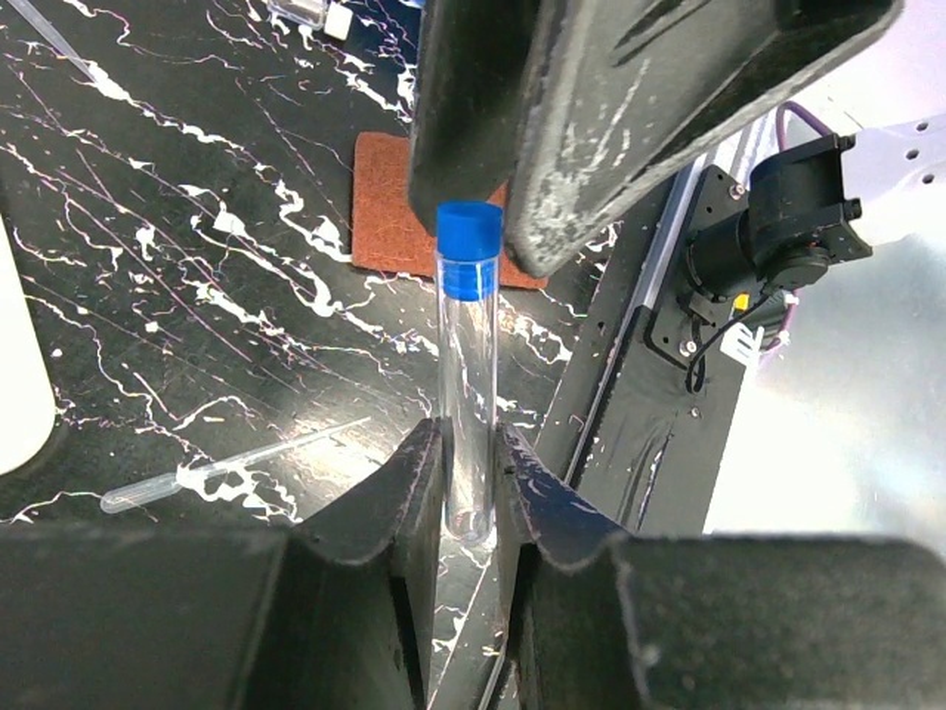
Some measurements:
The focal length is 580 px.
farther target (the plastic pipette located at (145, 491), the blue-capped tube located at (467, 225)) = plastic pipette
